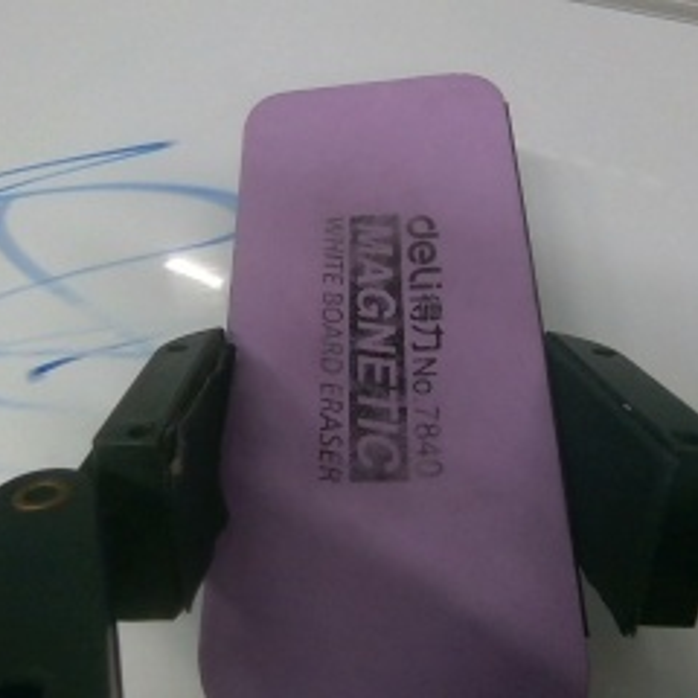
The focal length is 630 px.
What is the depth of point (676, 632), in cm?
10.0
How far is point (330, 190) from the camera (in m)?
0.099
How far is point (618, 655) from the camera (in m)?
0.100
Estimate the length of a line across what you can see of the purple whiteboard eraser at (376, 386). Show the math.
Actual size ≈ 4.2 cm
Opposite edges: (234, 386), (545, 386)
Size in the image = 545 - 234 = 311 px
